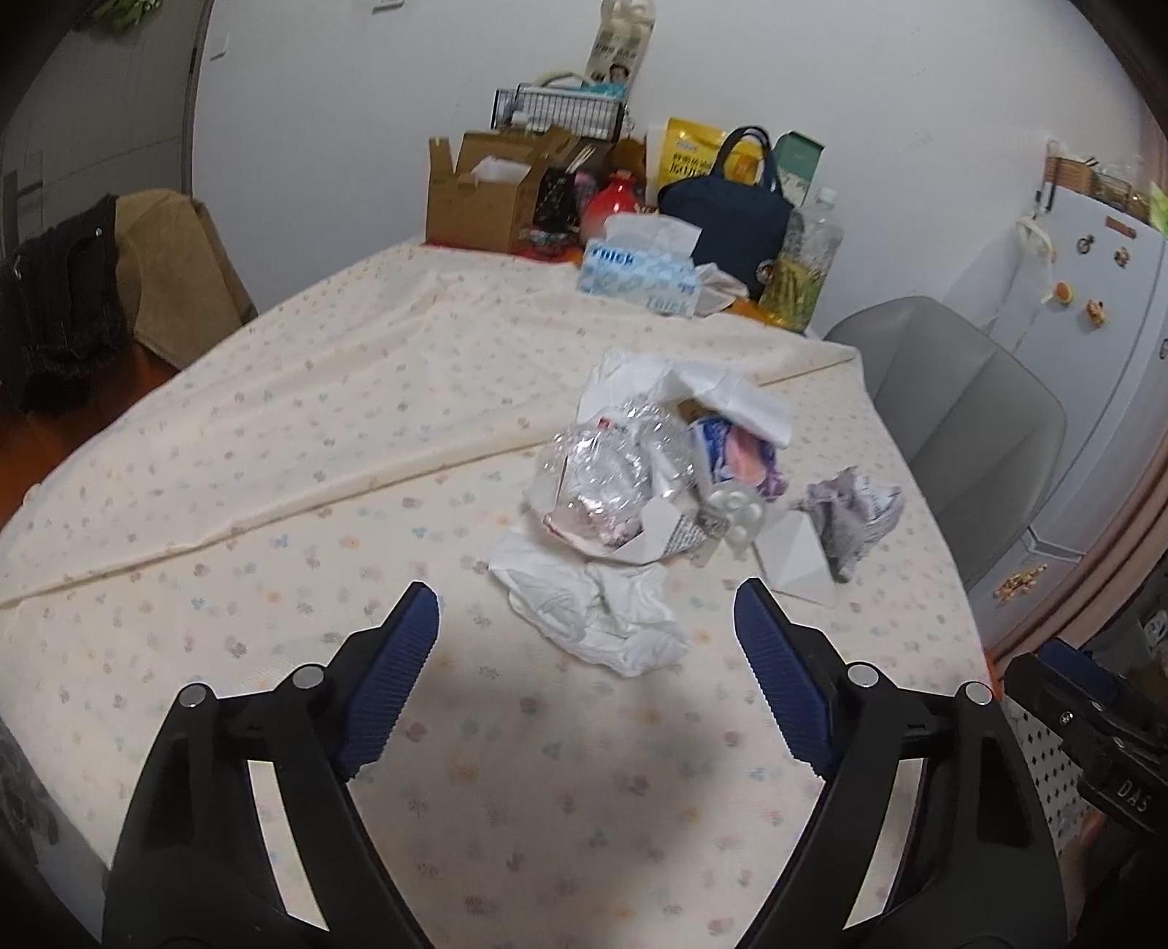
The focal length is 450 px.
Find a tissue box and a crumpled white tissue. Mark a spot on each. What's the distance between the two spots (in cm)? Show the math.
Tissue box: pixel (639, 274), depth ≈ 46.0 cm
Crumpled white tissue: pixel (596, 610), depth ≈ 18.8 cm
Gap across the image ≈ 28.0 cm
Depth gap = 46.0 - 18.8 = 27.2 cm
Total distance = √(gap across the image² + depth gap²) = √(28.0² + 27.2²) = 39.0 cm
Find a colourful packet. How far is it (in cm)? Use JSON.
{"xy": [731, 453], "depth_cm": 25.6}
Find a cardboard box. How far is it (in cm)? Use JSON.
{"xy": [482, 194], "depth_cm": 53.7}
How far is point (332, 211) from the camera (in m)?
0.947
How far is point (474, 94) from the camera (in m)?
0.744
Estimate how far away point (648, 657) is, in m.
0.179
